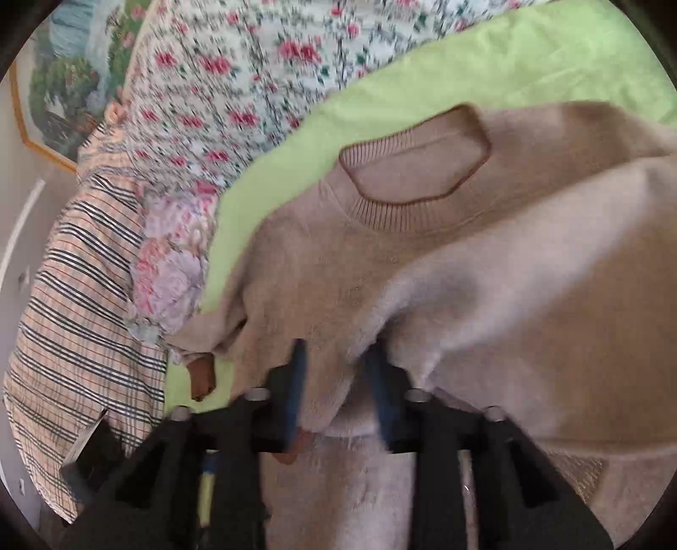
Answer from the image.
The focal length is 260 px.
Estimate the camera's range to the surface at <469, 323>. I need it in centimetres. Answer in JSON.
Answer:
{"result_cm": 11.9}
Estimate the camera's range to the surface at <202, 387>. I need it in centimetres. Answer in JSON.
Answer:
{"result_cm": 35.7}
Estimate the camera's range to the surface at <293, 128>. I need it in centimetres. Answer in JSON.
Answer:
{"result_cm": 36.9}
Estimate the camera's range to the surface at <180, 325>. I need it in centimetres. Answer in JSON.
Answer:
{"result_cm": 53.8}
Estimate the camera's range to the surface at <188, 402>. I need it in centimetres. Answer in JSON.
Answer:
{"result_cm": 40.8}
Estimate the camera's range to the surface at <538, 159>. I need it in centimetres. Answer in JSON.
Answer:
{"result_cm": 12.1}
